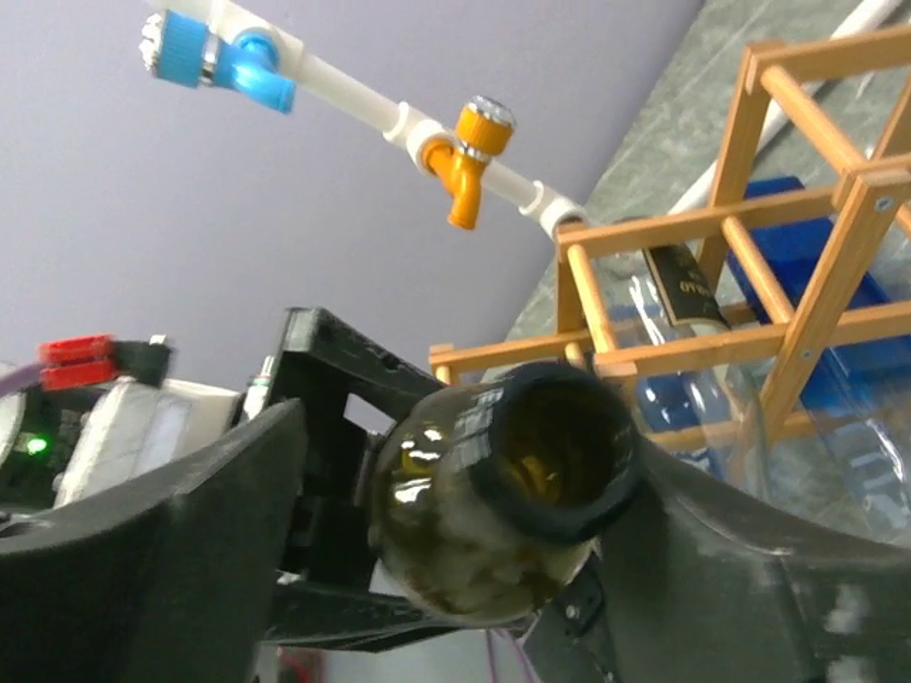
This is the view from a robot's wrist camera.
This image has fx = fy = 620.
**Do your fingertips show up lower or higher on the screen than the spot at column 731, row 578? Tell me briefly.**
In the image, the fingertips appear higher than the spot at column 731, row 578.

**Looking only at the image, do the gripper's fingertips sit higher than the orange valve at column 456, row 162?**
No.

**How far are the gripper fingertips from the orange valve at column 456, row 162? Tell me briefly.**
Estimated at 325mm.

